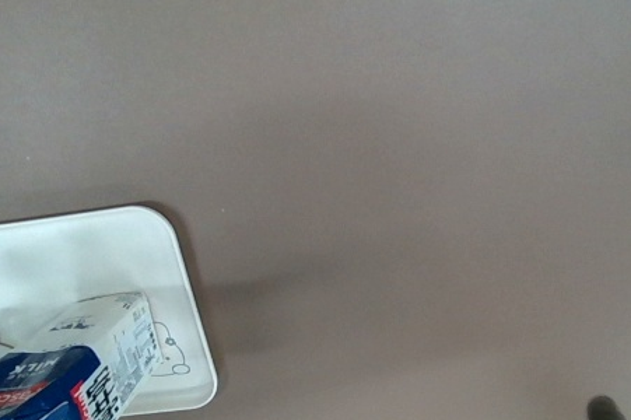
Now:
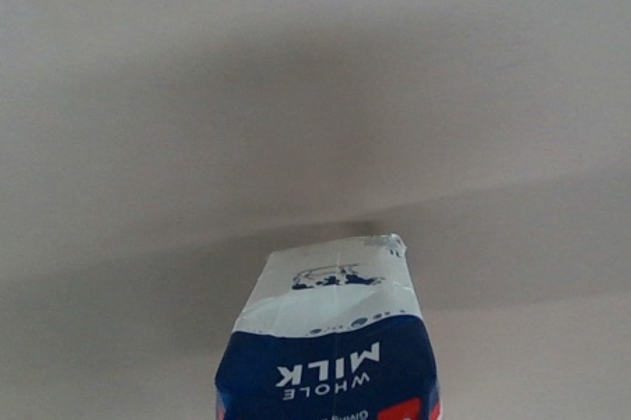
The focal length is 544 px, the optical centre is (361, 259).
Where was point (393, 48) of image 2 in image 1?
out of view
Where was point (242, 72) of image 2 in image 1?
[591, 27]
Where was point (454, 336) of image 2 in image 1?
out of view
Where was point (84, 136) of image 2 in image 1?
[466, 86]
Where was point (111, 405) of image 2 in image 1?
[437, 316]
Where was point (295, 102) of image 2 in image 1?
[627, 46]
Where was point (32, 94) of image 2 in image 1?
[434, 58]
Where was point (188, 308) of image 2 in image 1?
[518, 221]
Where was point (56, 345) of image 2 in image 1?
[405, 264]
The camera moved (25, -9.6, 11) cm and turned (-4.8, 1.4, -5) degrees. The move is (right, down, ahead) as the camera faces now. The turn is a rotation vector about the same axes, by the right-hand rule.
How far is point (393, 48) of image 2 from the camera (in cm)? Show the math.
Match in image 1: out of view, so can't triangulate
Depth by eye ≈ 28.6 cm
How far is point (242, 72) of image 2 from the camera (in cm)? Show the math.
Match in image 1: (591, 27)
Lens distortion: small
Corrected for the turn = (591, 27) rotated by (4.8, -1.4, 5) degrees = (606, -5)
Disparity in x = 606 - 242 = 364 px
Pixels from centre = 606 - 361 = 245 px
Depth = (focal length · move right - pixels from centre · move ahead) / disparity = (544 · 25 - 245 · 11) / 364 = (13600 - 2695) / 364 = 10905 / 364 = 30.0 cm
